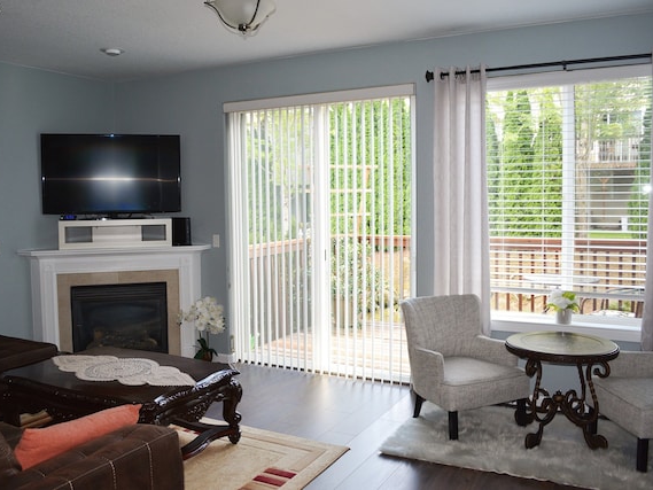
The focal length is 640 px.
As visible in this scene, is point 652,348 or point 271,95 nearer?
point 652,348

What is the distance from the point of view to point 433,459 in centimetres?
361

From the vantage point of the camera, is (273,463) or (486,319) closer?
(273,463)

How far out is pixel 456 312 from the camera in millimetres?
4458

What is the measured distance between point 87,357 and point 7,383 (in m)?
0.54

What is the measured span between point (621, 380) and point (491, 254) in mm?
1351

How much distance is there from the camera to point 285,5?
12.9 feet

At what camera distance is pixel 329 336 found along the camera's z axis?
5451 millimetres

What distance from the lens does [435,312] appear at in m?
4.42

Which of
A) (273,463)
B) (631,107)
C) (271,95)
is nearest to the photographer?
(273,463)

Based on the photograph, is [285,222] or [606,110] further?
[285,222]

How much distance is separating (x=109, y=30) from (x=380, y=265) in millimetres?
2660

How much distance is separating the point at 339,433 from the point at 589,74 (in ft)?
9.61

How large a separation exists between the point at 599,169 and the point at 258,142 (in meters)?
2.80

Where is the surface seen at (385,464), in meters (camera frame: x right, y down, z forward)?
(0.33, 1.24, 3.61)

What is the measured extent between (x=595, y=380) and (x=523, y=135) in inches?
70.5

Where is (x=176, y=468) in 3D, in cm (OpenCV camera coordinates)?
(-56, 83, 236)

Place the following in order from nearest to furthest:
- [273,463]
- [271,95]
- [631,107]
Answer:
[273,463] → [631,107] → [271,95]

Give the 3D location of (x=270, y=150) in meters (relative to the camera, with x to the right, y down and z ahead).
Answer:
(-0.49, -0.83, 5.60)

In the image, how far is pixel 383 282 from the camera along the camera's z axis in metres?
5.15

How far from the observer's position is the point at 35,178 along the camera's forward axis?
5.61 metres

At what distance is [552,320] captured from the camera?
4638mm

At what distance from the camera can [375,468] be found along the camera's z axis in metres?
3.55
